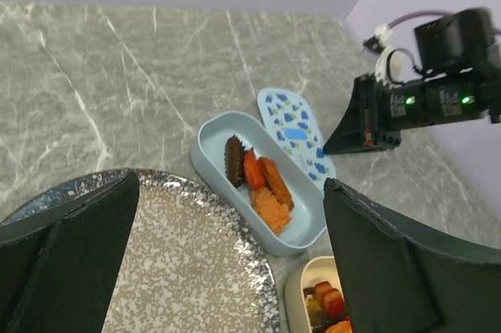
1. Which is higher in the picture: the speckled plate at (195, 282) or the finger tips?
In the picture, the finger tips appear higher than the speckled plate at (195, 282).
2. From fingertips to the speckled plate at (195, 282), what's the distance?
Around 8.4 in to the speckled plate at (195, 282).
